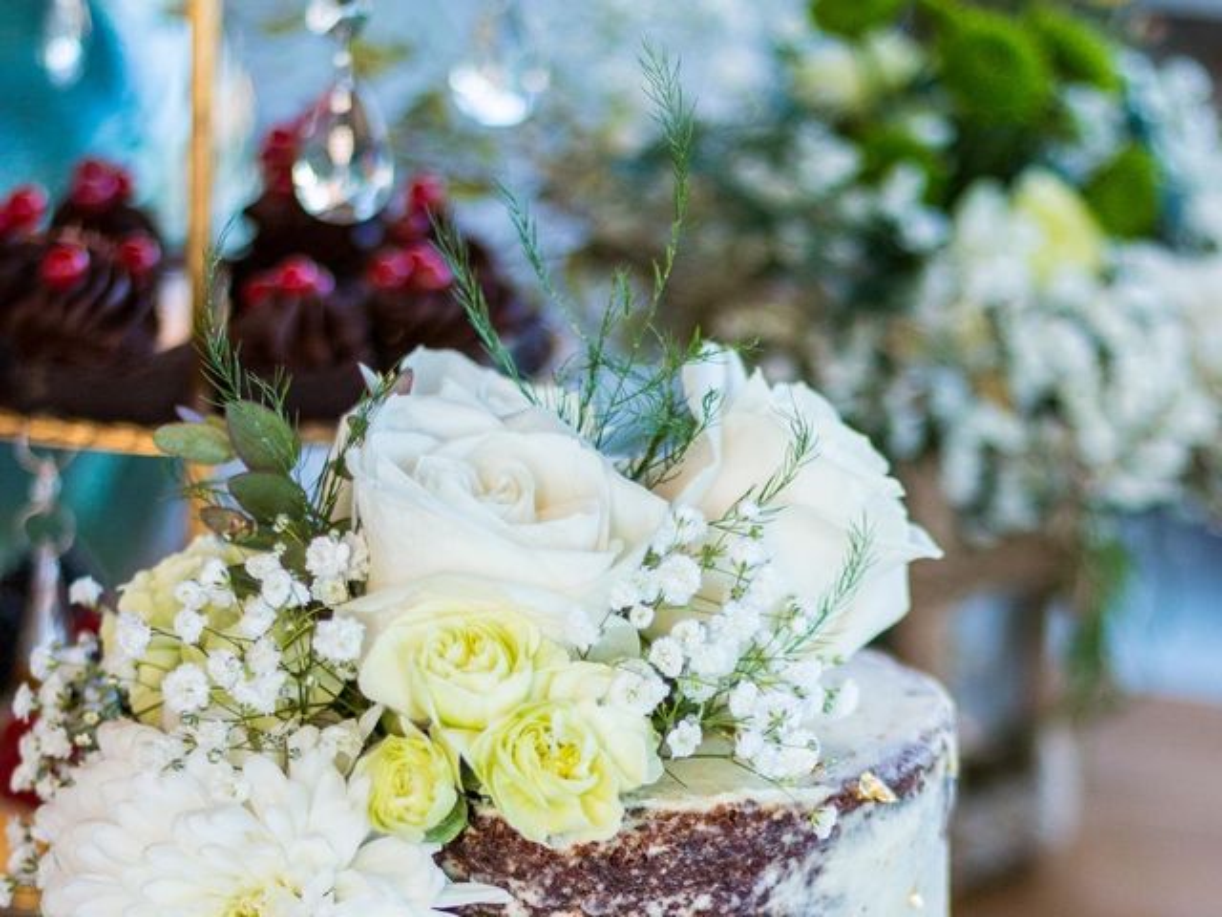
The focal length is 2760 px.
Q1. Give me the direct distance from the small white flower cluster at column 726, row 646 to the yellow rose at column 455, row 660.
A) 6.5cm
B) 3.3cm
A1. A) 6.5cm

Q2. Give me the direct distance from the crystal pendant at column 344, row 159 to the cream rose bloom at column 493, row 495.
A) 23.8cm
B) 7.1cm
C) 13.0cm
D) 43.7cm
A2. A) 23.8cm

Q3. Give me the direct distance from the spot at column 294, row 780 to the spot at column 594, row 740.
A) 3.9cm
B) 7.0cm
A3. B) 7.0cm

